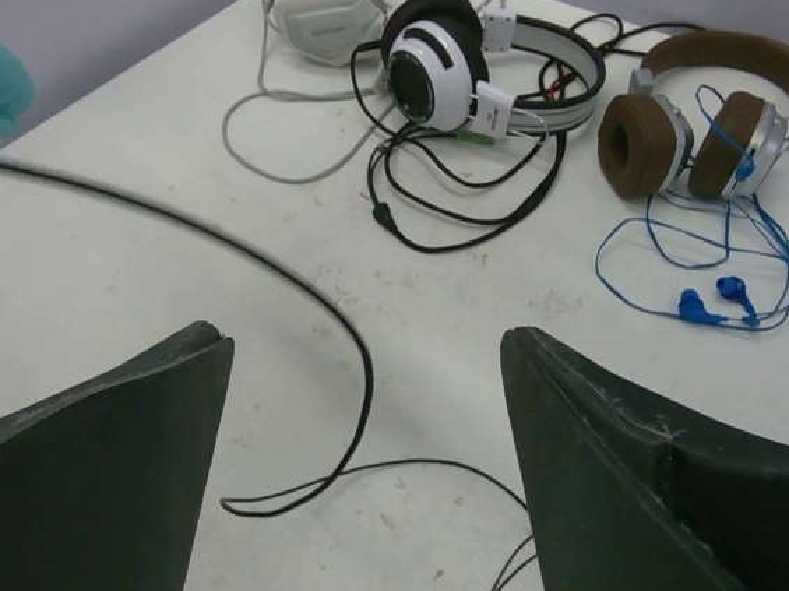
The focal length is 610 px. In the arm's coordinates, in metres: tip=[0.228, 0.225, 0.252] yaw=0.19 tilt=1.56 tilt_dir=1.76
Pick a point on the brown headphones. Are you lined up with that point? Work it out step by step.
Brown headphones: pixel (682, 123)
Where the gripper would land if lowered vertically: (442, 573)
Error right in the image ≈ 0.205 m
Error up in the image ≈ 0.284 m
Image right, in the arm's axes = (cos(yaw), sin(yaw)) = (cos(0.19), sin(0.19)) = (0.982, 0.189)
Image up, in the arm's axes = (-sin(yaw), cos(yaw)) = (-0.189, 0.982)
Move = error right · image right + error up · image up = 0.205 · (0.982, 0.189) + 0.284 · (-0.189, 0.982) = (0.148, 0.318) m
Target = tip + move = (0.228, 0.225) + (0.148, 0.318) = (0.376, 0.543) m
Distance to move = √(0.148² + 0.318²) = 0.351 m
Lined up (within 0.02 m)? 0.351 ≥ 0.02, so no
